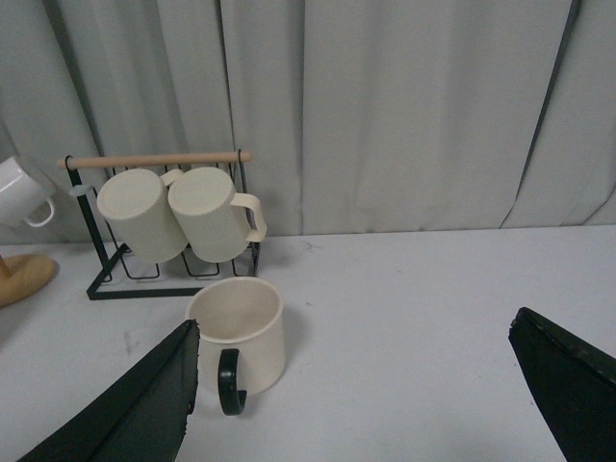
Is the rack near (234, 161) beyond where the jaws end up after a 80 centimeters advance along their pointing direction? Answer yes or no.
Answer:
no
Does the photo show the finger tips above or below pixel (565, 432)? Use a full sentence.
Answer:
In the photo, the finger tips are above pixel (565, 432).
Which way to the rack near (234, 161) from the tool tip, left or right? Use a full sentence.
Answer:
Horizontally, the rack near (234, 161) is offset from the gripper to the left.
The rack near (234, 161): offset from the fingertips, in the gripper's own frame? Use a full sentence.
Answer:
In the gripper's frame, the offset from the fingertips to the rack near (234, 161) is 10.3 centimeters left, 9.1 centimeters down and 39.0 centimeters forward.
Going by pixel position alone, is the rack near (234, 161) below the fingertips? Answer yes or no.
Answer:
No.
